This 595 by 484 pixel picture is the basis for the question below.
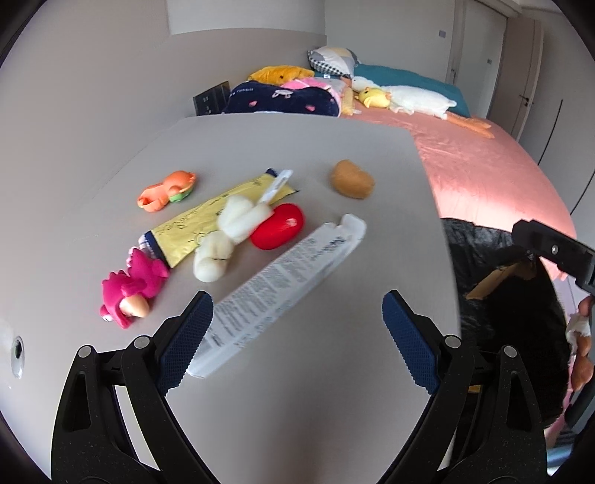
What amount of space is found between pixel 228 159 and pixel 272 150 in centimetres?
6.1

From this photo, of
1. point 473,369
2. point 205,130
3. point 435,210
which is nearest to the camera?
point 473,369

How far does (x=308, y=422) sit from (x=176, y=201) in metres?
0.231

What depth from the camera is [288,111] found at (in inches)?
18.59

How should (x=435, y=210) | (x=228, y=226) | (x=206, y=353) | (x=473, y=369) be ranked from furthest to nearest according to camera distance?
(x=435, y=210) > (x=228, y=226) > (x=206, y=353) > (x=473, y=369)

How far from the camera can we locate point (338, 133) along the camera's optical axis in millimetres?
336

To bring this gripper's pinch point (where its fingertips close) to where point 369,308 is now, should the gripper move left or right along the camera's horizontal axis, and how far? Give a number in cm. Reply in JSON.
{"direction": "right", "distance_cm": 5.1}

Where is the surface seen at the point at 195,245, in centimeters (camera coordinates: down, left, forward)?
(0.6, 8.4, 17.1)

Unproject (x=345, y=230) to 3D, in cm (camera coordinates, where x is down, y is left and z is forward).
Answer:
(-0.5, -3.4, 16.8)

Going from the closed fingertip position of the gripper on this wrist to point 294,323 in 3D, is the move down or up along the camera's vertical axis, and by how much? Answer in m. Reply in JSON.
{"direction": "down", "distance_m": 0.024}

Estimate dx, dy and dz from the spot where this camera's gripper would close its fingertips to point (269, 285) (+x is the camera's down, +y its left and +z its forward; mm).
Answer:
(-5, 19, 9)

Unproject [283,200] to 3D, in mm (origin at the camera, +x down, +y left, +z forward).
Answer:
(-37, 16, 229)

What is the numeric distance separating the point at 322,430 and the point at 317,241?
0.129 meters

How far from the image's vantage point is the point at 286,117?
38.5cm

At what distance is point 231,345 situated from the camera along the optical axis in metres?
0.116

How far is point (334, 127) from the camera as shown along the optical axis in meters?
0.351

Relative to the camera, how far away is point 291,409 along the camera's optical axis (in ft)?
0.364

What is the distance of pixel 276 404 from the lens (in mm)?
113

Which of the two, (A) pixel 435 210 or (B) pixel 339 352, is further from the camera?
(A) pixel 435 210

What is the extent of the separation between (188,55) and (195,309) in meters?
0.571

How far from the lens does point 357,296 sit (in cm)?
16.2

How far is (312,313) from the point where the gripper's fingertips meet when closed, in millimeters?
31

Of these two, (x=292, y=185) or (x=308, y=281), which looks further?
(x=292, y=185)

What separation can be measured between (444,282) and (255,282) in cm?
15.5

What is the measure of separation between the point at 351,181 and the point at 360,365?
163mm

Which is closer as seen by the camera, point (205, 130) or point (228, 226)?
point (228, 226)

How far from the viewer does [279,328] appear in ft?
0.484
